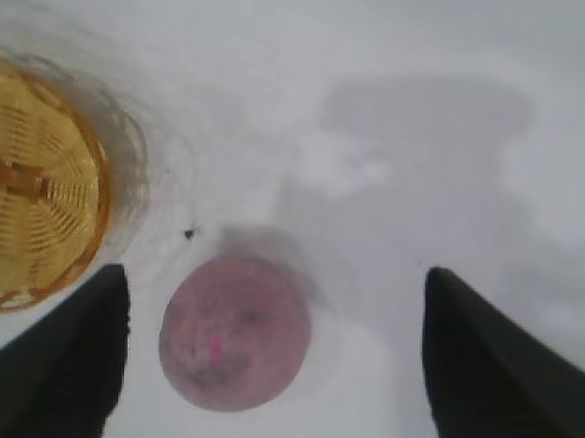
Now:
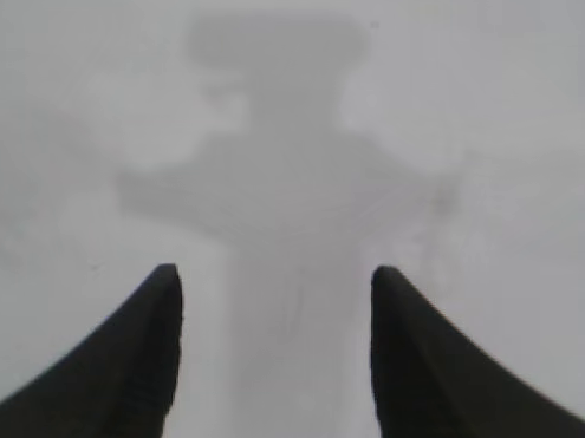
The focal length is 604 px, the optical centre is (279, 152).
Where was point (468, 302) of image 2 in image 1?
out of view
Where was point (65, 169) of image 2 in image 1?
[399, 147]
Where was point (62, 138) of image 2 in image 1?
[406, 113]
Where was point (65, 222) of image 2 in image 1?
[380, 205]
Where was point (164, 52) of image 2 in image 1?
[557, 48]
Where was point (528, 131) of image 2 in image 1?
out of view
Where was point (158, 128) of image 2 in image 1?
[521, 131]
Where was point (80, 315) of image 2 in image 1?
[362, 312]
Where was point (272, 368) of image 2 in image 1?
out of view
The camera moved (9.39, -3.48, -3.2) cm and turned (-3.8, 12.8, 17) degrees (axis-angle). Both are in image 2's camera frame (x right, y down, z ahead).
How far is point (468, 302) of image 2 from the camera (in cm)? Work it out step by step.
In image 1: out of view, so can't triangulate
Depth by eye ~ 32.2 cm
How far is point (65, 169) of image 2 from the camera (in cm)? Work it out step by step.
In image 1: (399, 147)
Lens distortion: small
Corrected for the turn = (399, 147) rotated by (3.8, -12.8, -17) degrees = (252, 93)
Shift in x = 252 - 65 = 187 px
Pixels from centre = 252 - 279 = -27 px
Depth = (focal length * move right - pixels from centre * move ahead) / shift = (604 * 9.39 - (-27) * (-3.2)) / 187 = (5671.56 - 86.4) / 187 = 5585.16 / 187 = 29.9 cm
